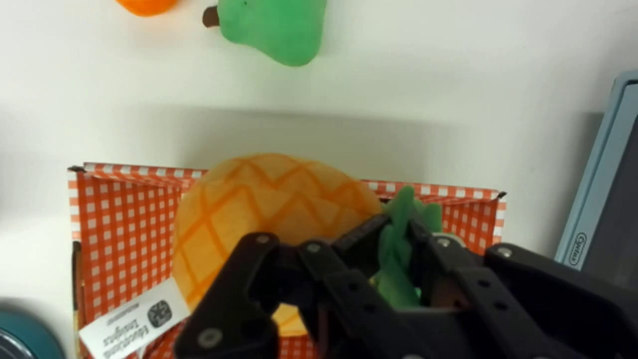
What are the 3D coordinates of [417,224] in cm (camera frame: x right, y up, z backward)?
(3.8, -1.7, -14.3)

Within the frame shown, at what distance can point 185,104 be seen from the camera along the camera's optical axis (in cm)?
31.1

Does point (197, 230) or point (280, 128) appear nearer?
point (197, 230)

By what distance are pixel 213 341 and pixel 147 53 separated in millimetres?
289

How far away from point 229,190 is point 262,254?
50 millimetres

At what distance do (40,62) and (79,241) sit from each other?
7.00 inches

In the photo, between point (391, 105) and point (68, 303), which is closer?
point (391, 105)

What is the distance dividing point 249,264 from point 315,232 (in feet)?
0.138

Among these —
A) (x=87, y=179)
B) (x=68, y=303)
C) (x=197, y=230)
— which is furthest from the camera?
(x=68, y=303)

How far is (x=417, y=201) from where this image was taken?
16.6cm

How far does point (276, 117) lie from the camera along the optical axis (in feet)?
1.021

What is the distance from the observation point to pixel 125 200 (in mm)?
265

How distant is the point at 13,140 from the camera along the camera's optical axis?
1.045 feet

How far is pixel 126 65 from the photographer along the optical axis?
0.306 metres

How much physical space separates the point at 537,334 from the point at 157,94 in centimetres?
31.4

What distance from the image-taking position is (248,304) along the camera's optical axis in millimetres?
95

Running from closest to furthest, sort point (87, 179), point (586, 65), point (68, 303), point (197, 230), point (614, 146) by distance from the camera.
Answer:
point (197, 230)
point (87, 179)
point (614, 146)
point (586, 65)
point (68, 303)

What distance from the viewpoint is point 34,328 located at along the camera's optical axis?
337 millimetres

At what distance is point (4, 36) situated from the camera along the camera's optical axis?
30.5 centimetres

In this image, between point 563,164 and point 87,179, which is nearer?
point 87,179

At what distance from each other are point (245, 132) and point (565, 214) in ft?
0.948

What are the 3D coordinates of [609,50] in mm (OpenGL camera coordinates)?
(235, 107, -299)

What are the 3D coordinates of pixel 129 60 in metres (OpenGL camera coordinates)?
(-0.159, 0.101, -0.306)
